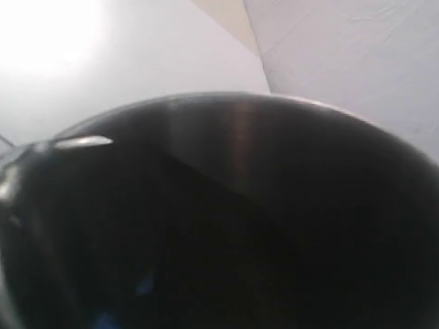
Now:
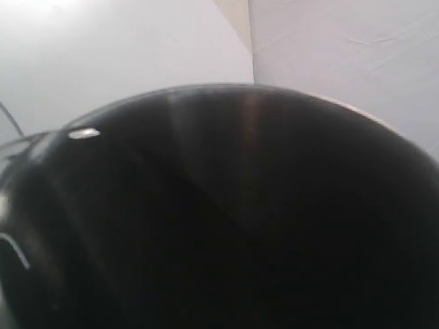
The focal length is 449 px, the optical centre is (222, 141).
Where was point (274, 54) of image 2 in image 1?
[280, 51]
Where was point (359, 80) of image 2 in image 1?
[368, 56]
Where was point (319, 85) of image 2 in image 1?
[331, 70]
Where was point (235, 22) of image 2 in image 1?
[236, 30]
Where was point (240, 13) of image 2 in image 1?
[239, 21]
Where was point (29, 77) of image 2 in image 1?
[45, 124]
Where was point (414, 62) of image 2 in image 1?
[419, 24]
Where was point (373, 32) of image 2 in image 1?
[372, 6]
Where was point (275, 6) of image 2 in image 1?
[271, 6]
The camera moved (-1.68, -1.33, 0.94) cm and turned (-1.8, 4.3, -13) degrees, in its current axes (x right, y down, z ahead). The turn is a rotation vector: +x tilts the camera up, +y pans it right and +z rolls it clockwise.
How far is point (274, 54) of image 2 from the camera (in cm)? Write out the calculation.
In image 1: (280, 51)
Lens distortion: small
With the camera's turn undone = (280, 51) rotated by (1.8, -4.3, 13) degrees = (267, 49)
Parallax in x = 267 − 274 = -7 px, too small to triangulate
Estimated depth ≈ 120.5 cm
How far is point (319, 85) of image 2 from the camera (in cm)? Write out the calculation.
In image 1: (331, 70)
Lens distortion: small
With the camera's turn undone = (331, 70) rotated by (1.8, -4.3, 13) degrees = (311, 79)
Parallax in x = 311 − 319 = -8 px, too small to triangulate
Estimated depth ≈ 100.3 cm
